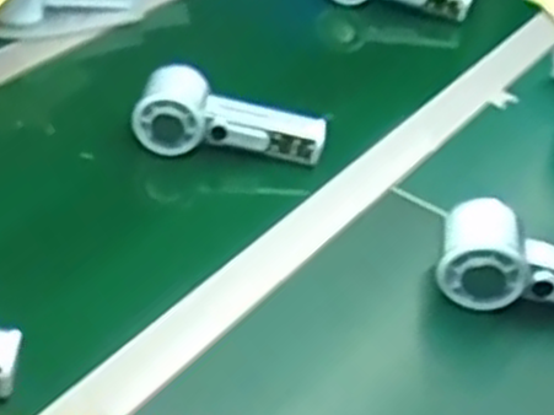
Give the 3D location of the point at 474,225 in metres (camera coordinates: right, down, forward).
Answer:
(0.138, 0.013, 0.687)

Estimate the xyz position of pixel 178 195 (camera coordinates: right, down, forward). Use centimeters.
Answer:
(-8.7, -1.0, 83.5)

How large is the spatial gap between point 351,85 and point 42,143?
1.636 ft

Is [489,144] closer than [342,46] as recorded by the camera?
Yes

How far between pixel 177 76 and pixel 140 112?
0.04 m

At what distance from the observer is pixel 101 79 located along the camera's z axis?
979 millimetres

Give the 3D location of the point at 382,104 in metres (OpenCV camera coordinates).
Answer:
(0.127, -0.125, 1.184)

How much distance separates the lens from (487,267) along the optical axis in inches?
25.83

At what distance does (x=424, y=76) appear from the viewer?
3.728 feet

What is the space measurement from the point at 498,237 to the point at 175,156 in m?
0.27

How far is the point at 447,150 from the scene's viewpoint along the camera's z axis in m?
0.99

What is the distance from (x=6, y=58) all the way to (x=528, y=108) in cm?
49.6

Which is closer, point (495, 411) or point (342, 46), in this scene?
point (495, 411)

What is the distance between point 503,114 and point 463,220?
0.875 ft

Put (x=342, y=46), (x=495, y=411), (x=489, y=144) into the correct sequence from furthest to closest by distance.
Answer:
(x=342, y=46), (x=489, y=144), (x=495, y=411)

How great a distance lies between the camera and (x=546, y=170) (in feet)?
3.14

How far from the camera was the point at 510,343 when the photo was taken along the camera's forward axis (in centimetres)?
70.5

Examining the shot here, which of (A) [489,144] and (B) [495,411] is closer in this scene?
(B) [495,411]

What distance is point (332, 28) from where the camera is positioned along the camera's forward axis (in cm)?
112.3

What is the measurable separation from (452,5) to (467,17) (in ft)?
0.08

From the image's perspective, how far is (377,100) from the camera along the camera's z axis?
1177mm

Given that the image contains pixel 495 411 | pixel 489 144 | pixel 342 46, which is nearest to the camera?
pixel 495 411

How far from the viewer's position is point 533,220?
1.04 metres
